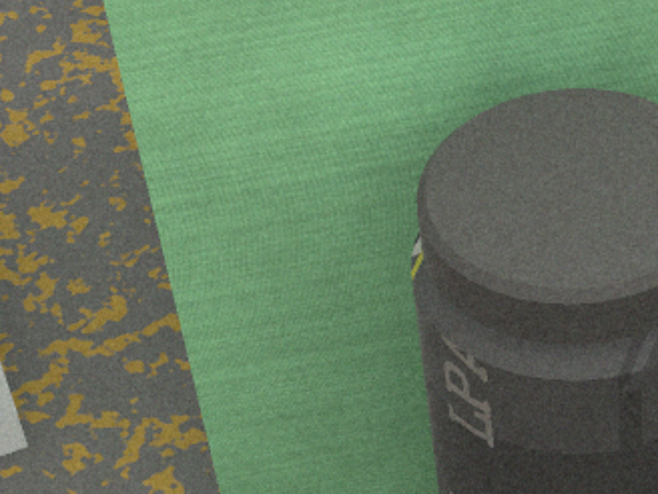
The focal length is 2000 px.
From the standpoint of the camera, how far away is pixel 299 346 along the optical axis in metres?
0.47

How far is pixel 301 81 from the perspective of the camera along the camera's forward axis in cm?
41.2

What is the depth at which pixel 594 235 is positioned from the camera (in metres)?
0.38

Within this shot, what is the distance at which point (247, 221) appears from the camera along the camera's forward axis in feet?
1.43

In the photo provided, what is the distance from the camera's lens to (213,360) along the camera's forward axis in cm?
46.4

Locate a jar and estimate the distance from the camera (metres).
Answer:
(584, 396), 0.384 metres
